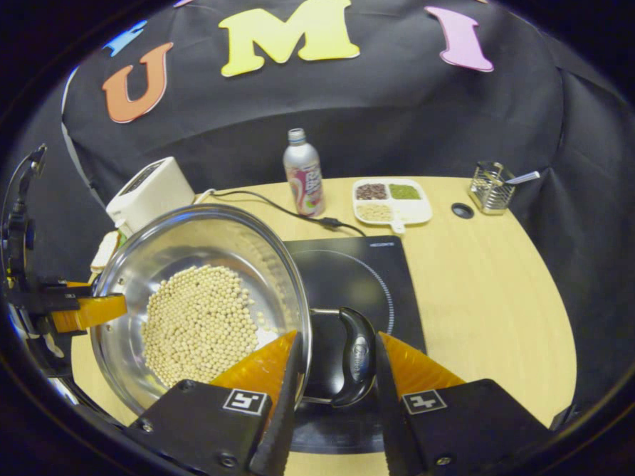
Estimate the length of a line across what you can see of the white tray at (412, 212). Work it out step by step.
Real span ≈ 16.4 cm
Edges: (352, 205), (430, 205)
Apparent span = 430 − 352 = 78 px
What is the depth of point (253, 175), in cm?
68.3
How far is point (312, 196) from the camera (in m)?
0.440
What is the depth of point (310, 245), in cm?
35.8
